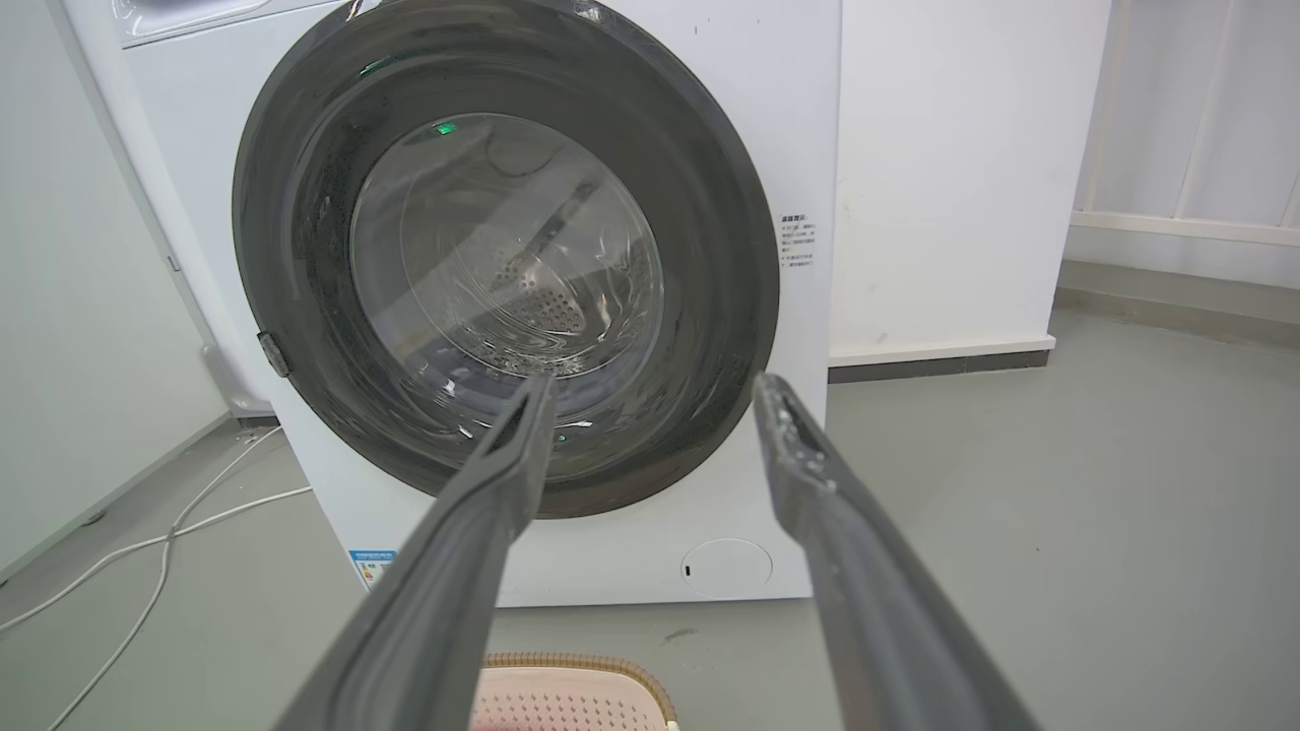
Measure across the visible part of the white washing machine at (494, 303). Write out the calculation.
True span: about 60.4 cm
Opposite edges: (218, 303), (828, 303)
Span in pixels = 828 - 218 = 610 px
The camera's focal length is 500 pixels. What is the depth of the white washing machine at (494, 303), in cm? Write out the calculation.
Depth = focal length * true span / span in pixels = 500 * 60.4 / 610 = 49.5 cm
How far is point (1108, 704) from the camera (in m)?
0.508
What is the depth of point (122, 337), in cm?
104.8
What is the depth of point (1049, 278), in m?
0.995
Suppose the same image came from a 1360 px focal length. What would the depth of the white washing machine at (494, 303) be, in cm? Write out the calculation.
Depth = focal length * true span / span in pixels = 1360 * 60.4 / 610 = 134.7 cm
